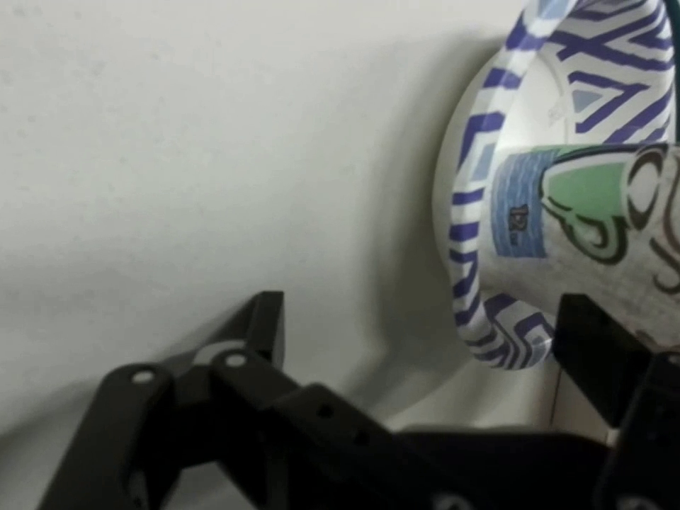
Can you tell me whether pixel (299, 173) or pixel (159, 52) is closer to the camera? Pixel (159, 52)
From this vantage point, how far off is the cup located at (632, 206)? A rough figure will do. 6in
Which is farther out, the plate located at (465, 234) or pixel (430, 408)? Pixel (430, 408)
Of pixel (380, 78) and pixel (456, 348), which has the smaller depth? Pixel (380, 78)
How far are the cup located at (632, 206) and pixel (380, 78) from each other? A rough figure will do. 3in
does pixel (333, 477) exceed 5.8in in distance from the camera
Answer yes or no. No
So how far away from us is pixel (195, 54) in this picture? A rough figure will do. 5in
